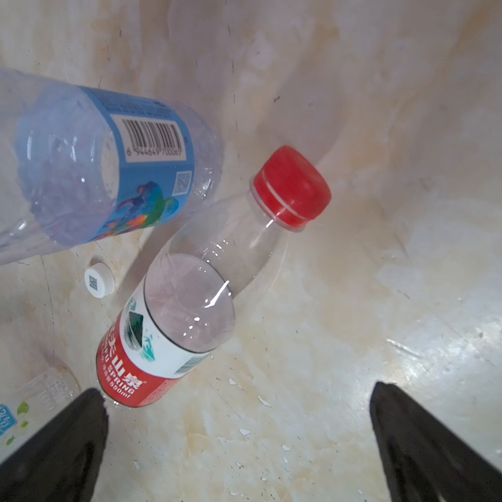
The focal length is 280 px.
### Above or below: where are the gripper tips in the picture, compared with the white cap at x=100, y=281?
below

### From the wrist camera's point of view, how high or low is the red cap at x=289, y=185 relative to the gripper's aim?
5.6 cm up

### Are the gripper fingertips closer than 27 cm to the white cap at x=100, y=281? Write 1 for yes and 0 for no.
1

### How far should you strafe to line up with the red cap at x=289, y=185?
1.9 cm to the right

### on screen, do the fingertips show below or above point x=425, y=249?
below

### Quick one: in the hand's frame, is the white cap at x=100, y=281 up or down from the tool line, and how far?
5.9 cm down

